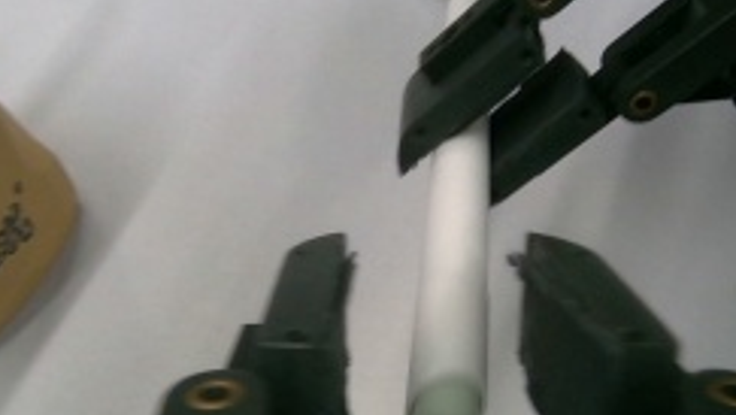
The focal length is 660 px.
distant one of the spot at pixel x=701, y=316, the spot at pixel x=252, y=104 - The spot at pixel x=252, y=104.
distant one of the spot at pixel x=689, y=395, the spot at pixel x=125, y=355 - The spot at pixel x=125, y=355.
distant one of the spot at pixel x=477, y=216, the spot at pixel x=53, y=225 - The spot at pixel x=53, y=225.
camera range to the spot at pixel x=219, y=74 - 26 cm.
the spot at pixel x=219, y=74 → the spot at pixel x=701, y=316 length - 19 cm.
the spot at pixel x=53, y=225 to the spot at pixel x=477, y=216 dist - 15 cm.
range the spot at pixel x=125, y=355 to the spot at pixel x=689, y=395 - 18 cm.
